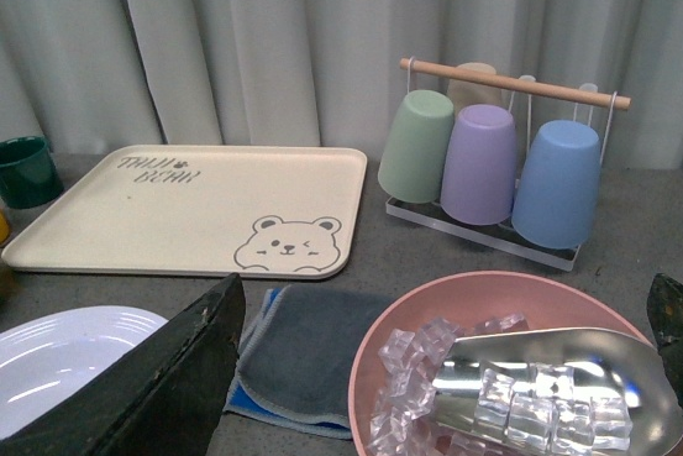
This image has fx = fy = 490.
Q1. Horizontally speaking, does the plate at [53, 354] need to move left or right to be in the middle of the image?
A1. Right

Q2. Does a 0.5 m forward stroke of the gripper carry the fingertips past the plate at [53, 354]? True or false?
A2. True

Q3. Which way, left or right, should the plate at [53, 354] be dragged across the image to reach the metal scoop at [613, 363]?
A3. Right

